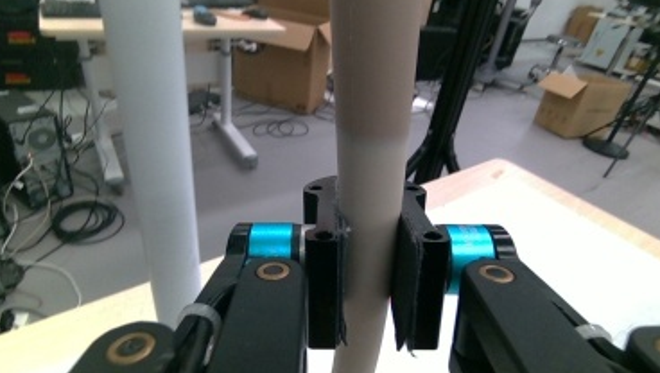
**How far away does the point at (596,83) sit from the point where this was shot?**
about 254.9 cm

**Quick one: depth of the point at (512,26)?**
about 358.1 cm

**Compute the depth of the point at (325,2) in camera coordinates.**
about 238.3 cm

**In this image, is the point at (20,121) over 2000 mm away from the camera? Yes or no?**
no

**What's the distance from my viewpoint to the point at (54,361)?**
about 33.1 cm

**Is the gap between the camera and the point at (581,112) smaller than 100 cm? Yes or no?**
no

